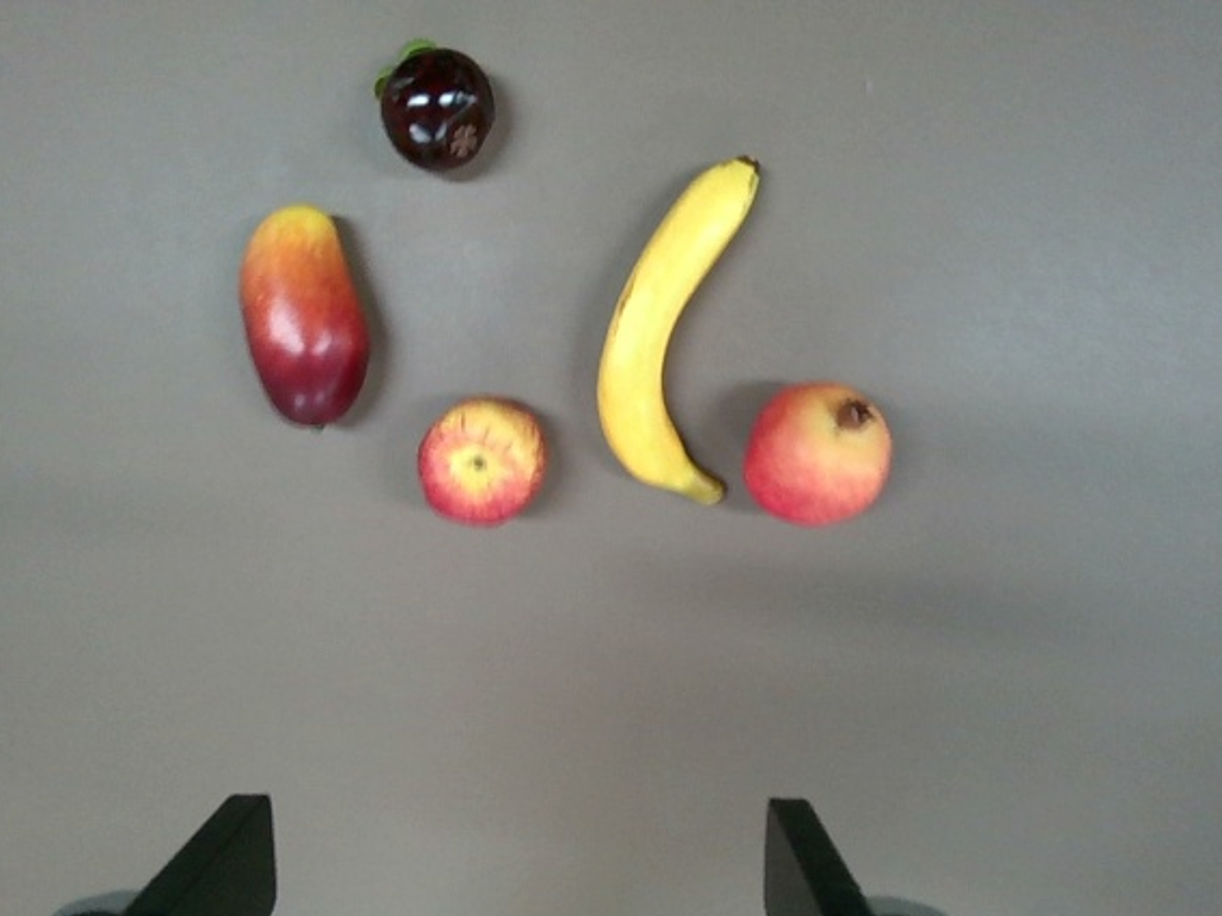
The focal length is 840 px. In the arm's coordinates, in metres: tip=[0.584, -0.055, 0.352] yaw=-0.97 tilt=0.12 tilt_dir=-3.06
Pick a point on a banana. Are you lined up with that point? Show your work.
Banana: at (710, 210)
Going straight down, the gripper lands at: (590, 514)
Gap right in the picture ~ 0.068 m
Gap up in the picture ~ 0.170 m
Picture right, in the arm's axes = (cos(yaw), sin(yaw)) = (cos(-0.97), sin(-0.97)) = (0.565, -0.825)
Picture up, in the arm's axes = (-sin(yaw), cos(yaw)) = (0.825, 0.565)
Move = gap right * picture right + gap up * picture up = 0.068 * (0.565, -0.825) + 0.170 * (0.825, 0.565) = (0.179, 0.040) m
Goal = tip + move = (0.584, -0.055) + (0.179, 0.040) = (0.763, -0.015) m
Length of the move = sqrt(0.179**2 + 0.040**2) = 0.183 m
Lined up (within 0.02 m)? 0.183 >= 0.02, so no
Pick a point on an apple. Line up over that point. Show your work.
Apple: at (815, 464)
Going straight down, the gripper lands at: (590, 514)
Gap right in the picture ~ 0.120 m
Gap up in the picture ~ 0.039 m
Picture right, in the arm's axes = (cos(yaw), sin(yaw)) = (cos(-0.97), sin(-0.97)) = (0.565, -0.825)
Picture up, in the arm's axes = (-sin(yaw), cos(yaw)) = (0.825, 0.565)
Move = gap right * picture right + gap up * picture up = 0.120 * (0.565, -0.825) + 0.039 * (0.825, 0.565) = (0.100, -0.077) m
Goal = tip + move = (0.584, -0.055) + (0.100, -0.077) = (0.684, -0.132) m
Length of the move = sqrt(0.100**2 + (-0.077)**2) = 0.126 m
Lined up before moving (within 0.02 m)? 0.126 >= 0.02, so no
